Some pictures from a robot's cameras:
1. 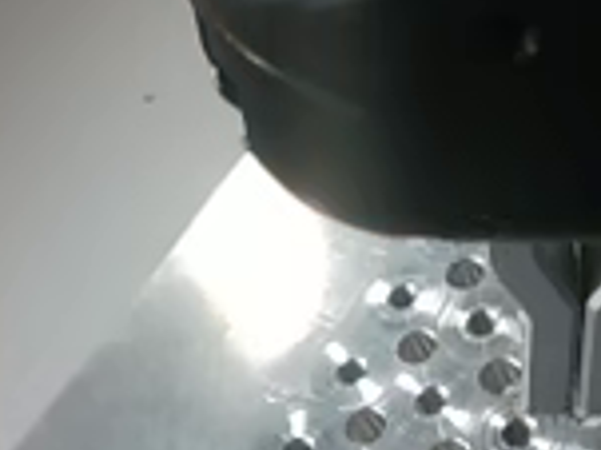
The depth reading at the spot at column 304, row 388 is 10 in.
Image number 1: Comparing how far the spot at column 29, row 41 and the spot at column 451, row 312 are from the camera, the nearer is the spot at column 451, row 312.
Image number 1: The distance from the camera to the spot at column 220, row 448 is 10 in.
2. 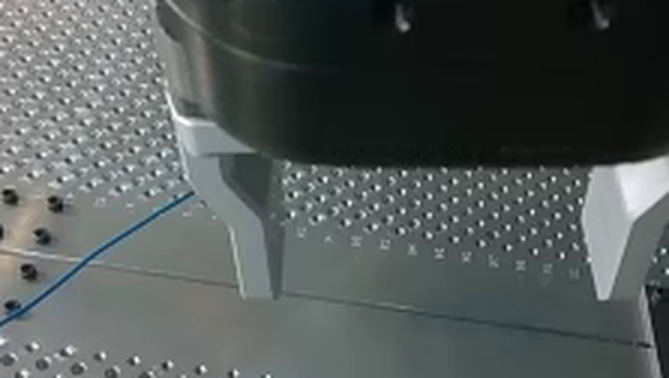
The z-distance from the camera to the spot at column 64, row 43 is 29 in.
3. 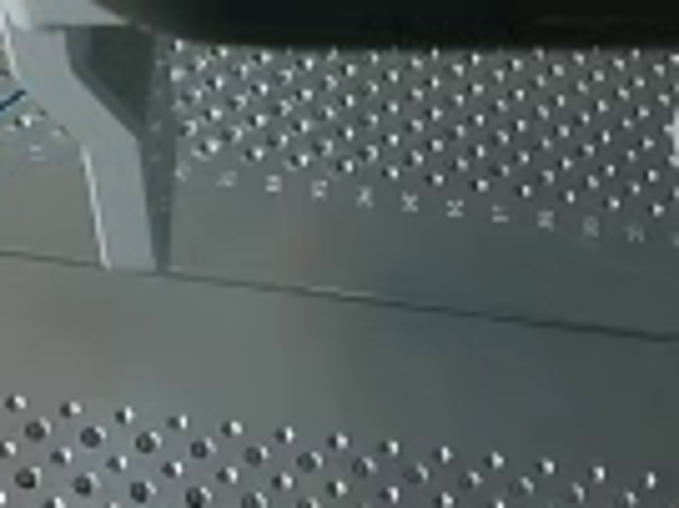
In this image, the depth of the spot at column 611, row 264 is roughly 26 in.
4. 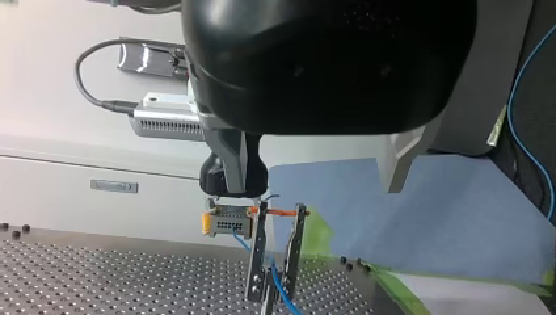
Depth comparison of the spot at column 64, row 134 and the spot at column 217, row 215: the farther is the spot at column 64, row 134.
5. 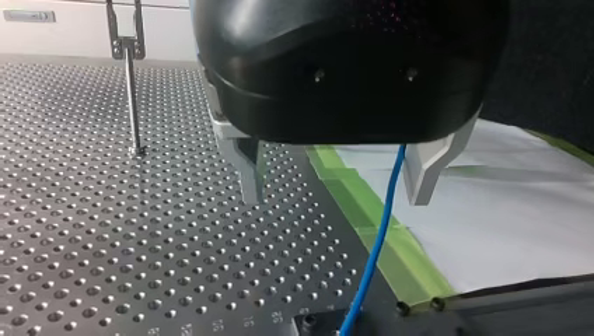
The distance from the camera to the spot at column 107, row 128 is 21 in.
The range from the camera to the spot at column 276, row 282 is 13 in.
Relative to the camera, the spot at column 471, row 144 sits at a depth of 25 in.
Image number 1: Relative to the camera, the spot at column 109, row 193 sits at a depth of 55 in.
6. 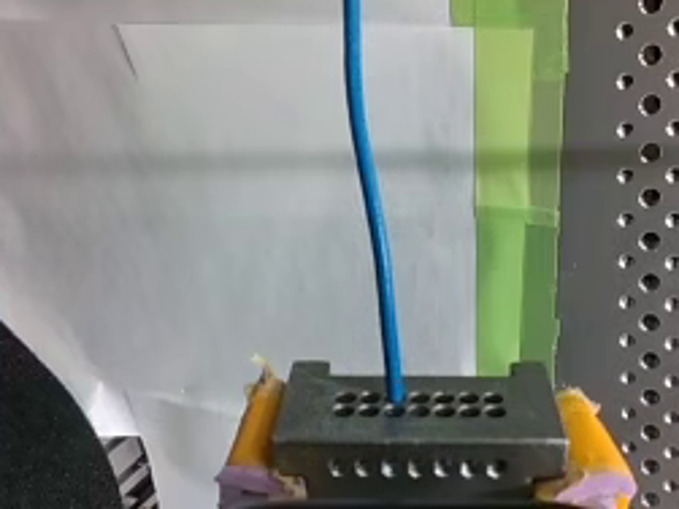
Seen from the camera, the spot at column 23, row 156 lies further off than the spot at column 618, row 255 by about 6 in.
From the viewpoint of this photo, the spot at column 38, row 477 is 22 in away.
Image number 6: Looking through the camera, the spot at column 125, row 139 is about 19 in away.
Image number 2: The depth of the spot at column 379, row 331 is 23 in.
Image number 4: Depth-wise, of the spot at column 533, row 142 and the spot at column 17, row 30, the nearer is the spot at column 533, row 142.
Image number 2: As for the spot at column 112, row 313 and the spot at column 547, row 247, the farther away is the spot at column 547, row 247.
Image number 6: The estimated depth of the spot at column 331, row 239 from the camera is 17 in.
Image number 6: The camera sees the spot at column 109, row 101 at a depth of 18 in.
